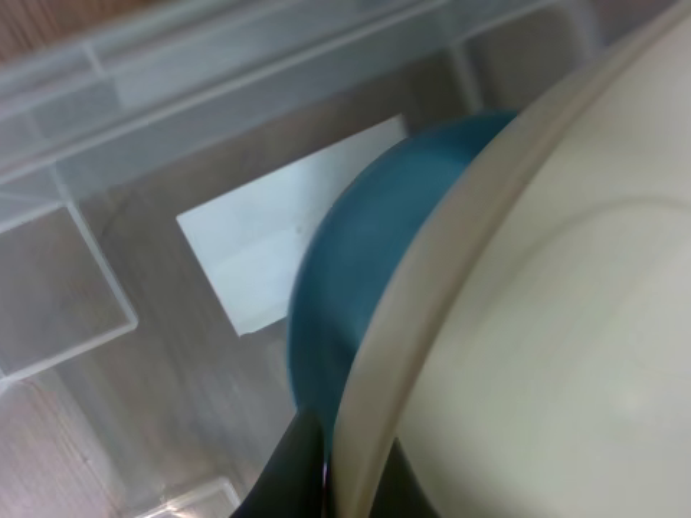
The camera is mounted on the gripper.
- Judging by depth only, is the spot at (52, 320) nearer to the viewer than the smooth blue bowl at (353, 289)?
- No.
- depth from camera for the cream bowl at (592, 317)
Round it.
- About 11 cm.
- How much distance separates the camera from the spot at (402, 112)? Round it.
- About 25 cm.
